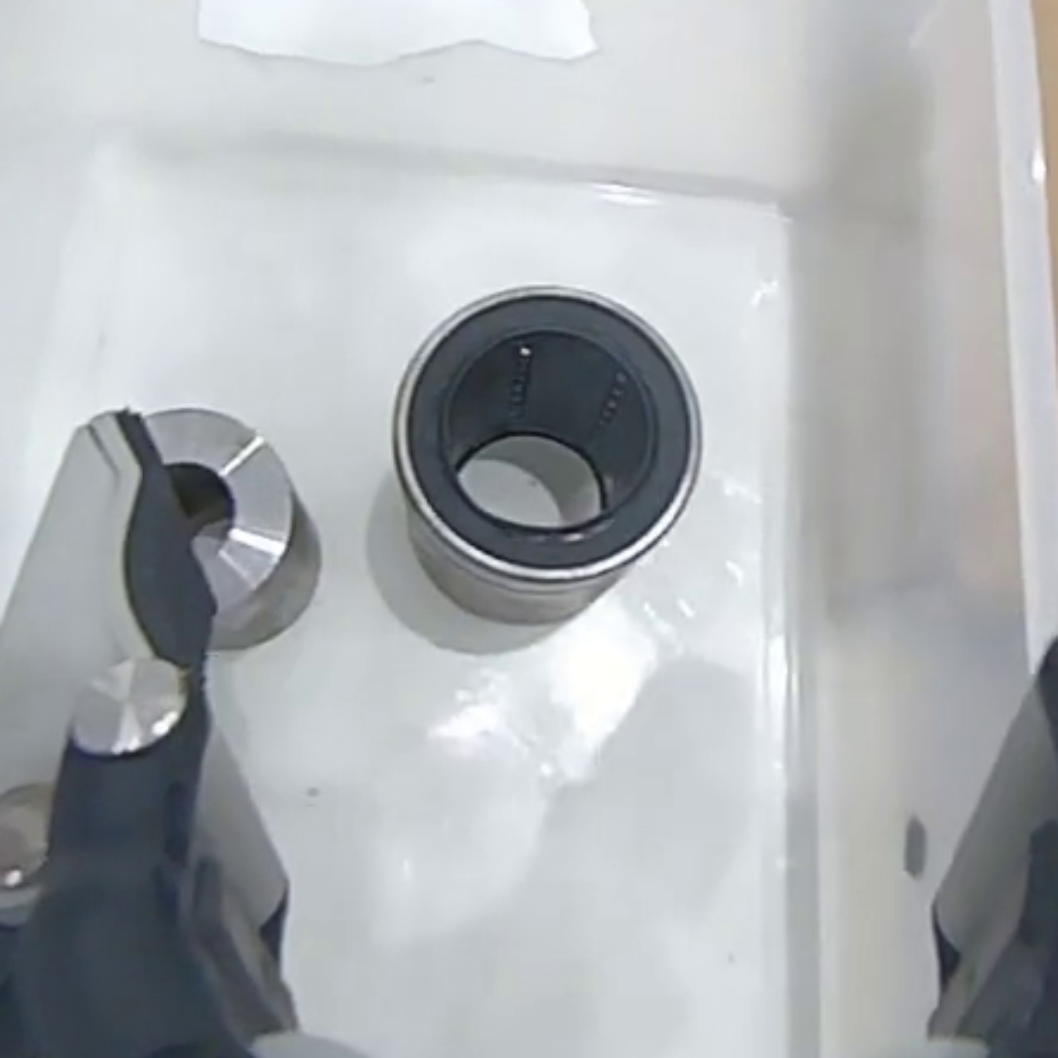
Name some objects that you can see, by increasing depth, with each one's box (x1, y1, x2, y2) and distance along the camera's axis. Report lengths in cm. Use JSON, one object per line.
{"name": "small silver metal part", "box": [145, 408, 320, 652], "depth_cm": 19.6}
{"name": "silver metal cylinder", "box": [391, 289, 700, 624], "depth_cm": 25.7}

